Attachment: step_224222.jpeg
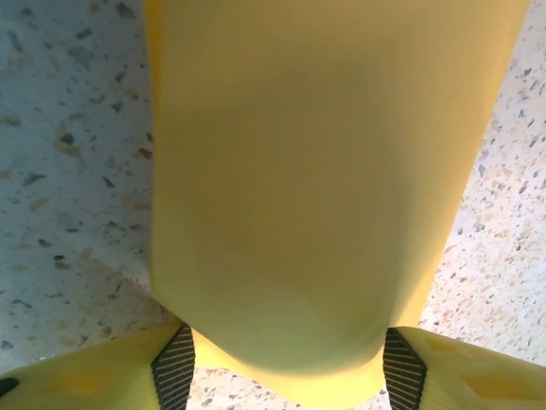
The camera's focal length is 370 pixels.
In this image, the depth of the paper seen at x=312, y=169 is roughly 0.083 meters.
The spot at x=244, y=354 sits 0.105 meters from the camera.
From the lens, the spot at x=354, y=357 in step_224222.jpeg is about 0.120 meters away.
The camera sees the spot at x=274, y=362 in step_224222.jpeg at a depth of 0.110 meters.
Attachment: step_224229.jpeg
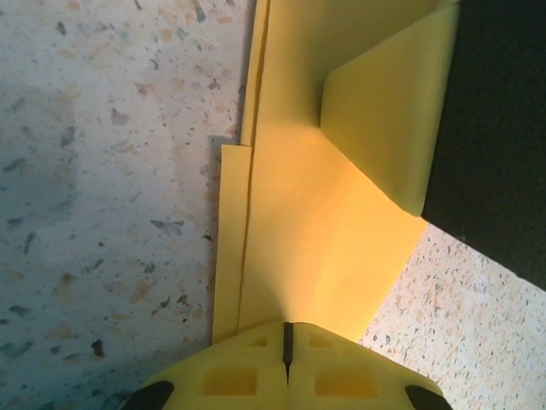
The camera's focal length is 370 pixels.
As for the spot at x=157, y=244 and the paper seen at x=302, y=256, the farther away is the paper seen at x=302, y=256.
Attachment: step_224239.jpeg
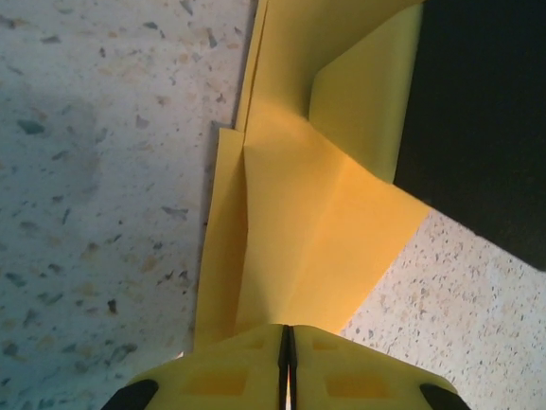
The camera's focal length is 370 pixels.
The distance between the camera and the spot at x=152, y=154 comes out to 0.087 meters.
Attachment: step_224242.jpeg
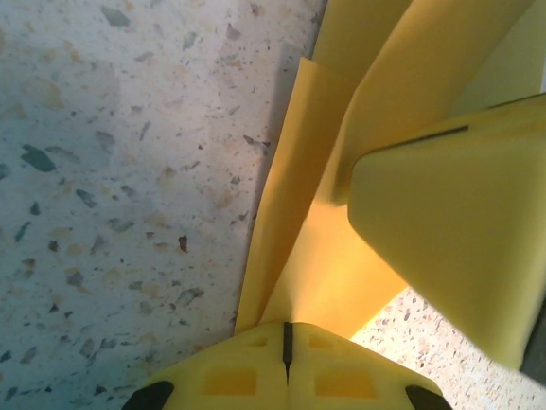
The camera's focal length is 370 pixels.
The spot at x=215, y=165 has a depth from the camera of 0.076 meters.
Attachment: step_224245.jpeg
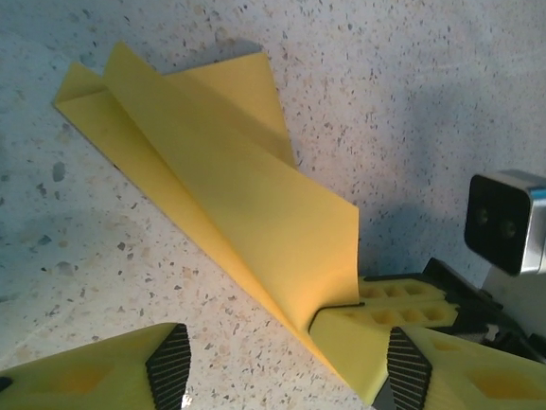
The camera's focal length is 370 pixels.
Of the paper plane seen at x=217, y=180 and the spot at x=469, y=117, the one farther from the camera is the spot at x=469, y=117.
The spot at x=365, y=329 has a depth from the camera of 0.148 meters.
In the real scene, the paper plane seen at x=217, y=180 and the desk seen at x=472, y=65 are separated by 0.252 meters, point to point.
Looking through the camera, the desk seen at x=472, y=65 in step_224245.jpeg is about 0.279 meters away.
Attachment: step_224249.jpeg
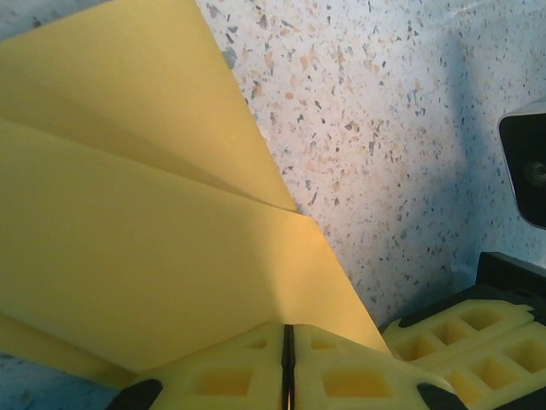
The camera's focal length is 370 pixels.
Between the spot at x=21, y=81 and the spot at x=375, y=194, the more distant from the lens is the spot at x=375, y=194.
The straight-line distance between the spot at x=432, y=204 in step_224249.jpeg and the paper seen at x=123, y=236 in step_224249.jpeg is 0.116 meters.
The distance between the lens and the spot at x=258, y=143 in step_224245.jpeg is 0.151 meters.
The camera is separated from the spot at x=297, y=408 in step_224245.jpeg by 0.185 meters.
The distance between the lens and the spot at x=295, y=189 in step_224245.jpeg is 0.134 meters.
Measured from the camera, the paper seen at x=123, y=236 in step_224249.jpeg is 0.066 meters away.
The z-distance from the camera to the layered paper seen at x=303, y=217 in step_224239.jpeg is 0.111 meters.
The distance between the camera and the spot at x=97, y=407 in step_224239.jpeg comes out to 0.087 meters.
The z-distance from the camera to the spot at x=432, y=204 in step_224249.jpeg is 0.141 meters.
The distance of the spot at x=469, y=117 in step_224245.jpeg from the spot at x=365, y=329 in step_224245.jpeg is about 0.217 meters.
